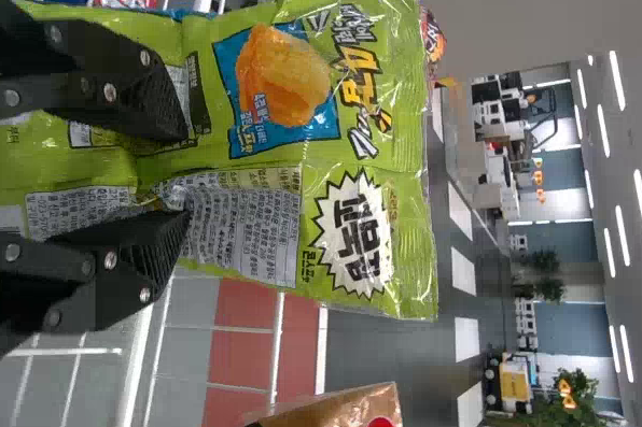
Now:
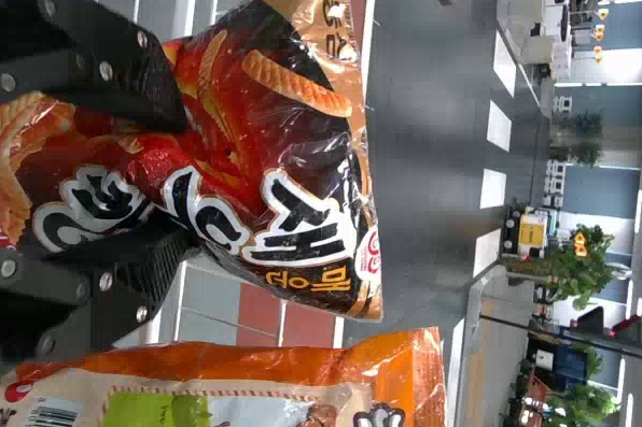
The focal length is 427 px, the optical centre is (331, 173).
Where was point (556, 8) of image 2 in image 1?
[497, 158]
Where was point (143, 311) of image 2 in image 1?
on the gripper
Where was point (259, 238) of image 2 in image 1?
out of view
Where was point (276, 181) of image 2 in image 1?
out of view
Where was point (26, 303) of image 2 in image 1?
on the gripper
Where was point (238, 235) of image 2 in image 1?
out of view
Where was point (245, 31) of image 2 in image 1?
moved
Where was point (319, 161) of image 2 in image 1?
out of view
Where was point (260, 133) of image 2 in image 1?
out of view
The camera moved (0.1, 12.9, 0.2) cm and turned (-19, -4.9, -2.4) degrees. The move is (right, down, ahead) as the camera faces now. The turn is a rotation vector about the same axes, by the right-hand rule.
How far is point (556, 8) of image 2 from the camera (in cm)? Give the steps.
Match in image 1: (497, 158)
Lens distortion: small
Corrected for the turn = (497, 158) rotated by (19, 4.9, 2.4) degrees = (558, 14)
Shift in y = 14 - 8 = 6 px, too small to triangulate
Estimated depth ≈ 623.4 cm
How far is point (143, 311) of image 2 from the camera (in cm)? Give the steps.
Match in image 1: it moves with the camera, so can't triangulate
Estimated depth ≈ 13.2 cm
